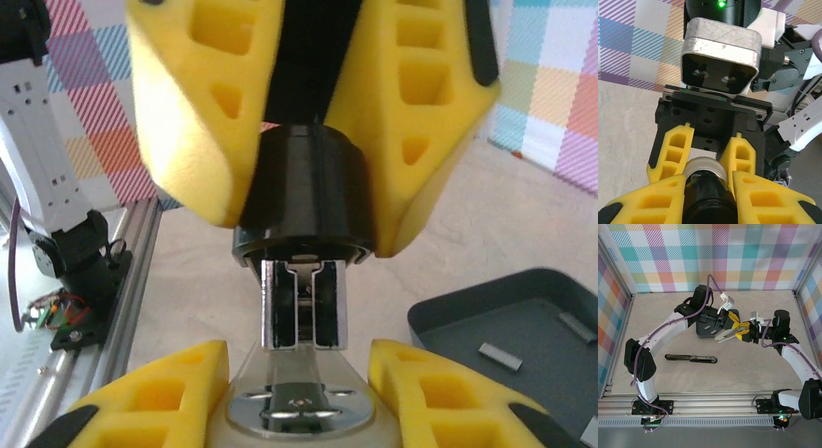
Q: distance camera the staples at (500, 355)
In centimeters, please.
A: 35.8 cm.
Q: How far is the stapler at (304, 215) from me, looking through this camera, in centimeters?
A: 6.1 cm.
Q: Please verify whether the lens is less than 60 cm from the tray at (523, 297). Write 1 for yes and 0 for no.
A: 1
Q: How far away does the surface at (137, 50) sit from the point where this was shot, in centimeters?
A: 6.1 cm.
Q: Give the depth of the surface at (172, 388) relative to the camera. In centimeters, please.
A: 7.0 cm.
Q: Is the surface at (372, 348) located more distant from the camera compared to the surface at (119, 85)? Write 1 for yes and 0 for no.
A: 0
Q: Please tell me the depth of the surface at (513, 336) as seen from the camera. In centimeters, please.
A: 38.1 cm.
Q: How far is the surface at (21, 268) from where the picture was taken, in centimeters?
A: 65.6 cm.
